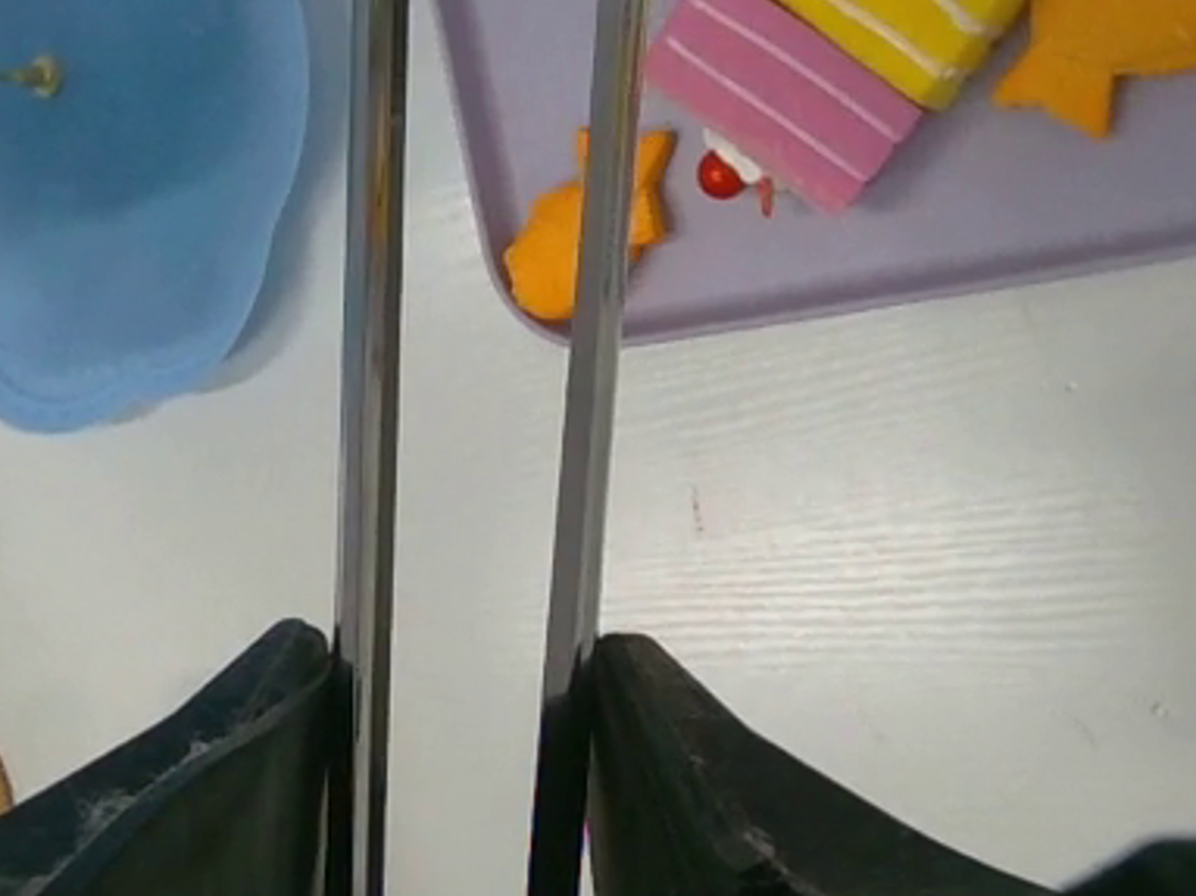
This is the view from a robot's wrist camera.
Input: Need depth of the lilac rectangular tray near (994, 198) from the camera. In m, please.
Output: 0.310 m
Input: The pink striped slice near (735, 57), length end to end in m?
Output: 0.063 m
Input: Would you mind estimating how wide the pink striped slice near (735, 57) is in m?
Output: 0.031 m
